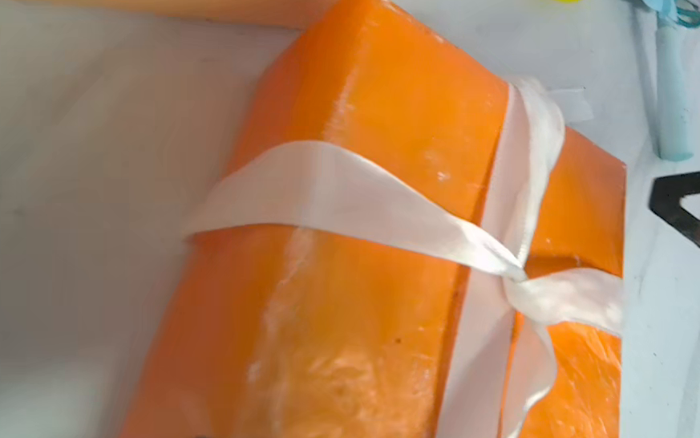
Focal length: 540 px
Q1. Estimate the distance between the camera and the white ribbon near (x=359, y=204). I need it in m. Roughly is fine. Tell me briefly.
A1. About 0.14m.

Q2. What's the distance from my viewpoint to the spot at (x=209, y=371)? I need it in m. Roughly is fine. Answer in a sentence.
A2. That's 0.14m.

Q3. Guess how far the spot at (x=512, y=191) is from the lens. I need it in m. Roughly is fine. Tell me briefly.
A3. Roughly 0.17m.

Q4. From where this photo was taken, how far away is the spot at (x=663, y=293)? I need it in m. Roughly is fine. Tell me briefly.
A4. 0.36m, roughly.

Q5. For this image, is the spot at (x=614, y=90) less than 0.61m away from the camera? (yes/no)
A5. Yes

Q6. Find the distance between the white ribbon near (x=359, y=204) and the spot at (x=209, y=371). I need it in m. Roughly is fine. Tell me briefly.
A6. About 0.05m.

Q7. What's the distance from my viewpoint to the spot at (x=316, y=230)? I need it in m. Roughly is fine. Tell me briefly.
A7. About 0.13m.

Q8. What distance separates the spot at (x=614, y=90) from the spot at (x=261, y=13)? I need it in m. Roughly is fine. Answer in a sentence.
A8. The distance is about 0.28m.

